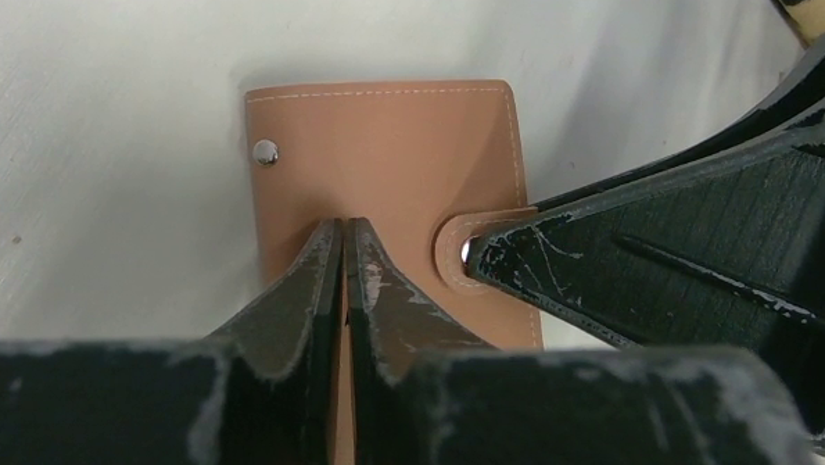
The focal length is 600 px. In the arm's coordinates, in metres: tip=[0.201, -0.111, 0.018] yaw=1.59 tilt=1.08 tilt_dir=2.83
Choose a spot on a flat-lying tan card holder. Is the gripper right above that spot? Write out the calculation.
Flat-lying tan card holder: at (397, 153)
Where the gripper would land: (316, 232)
Gap right in the picture ≈ 0.017 m
Gap up in the picture ≈ 0.022 m
Picture right, in the arm's axes = (cos(yaw), sin(yaw)) = (cos(1.59), sin(1.59)) = (-0.019, 1.000)
Picture up, in the arm's axes = (-sin(yaw), cos(yaw)) = (-1.000, -0.019)
Move = gap right × picture right + gap up × picture up = 0.017 × (-0.019, 1.000) + 0.022 × (-1.000, -0.019) = (-0.022, 0.017) m
Target = tip + move = (0.201, -0.111) + (-0.022, 0.017) = (0.179, -0.094) m
Distance to move = √((-0.022)² + 0.017²) = 0.028 m
Lined up (within 0.02 m)? 0.028 ≥ 0.02, so no
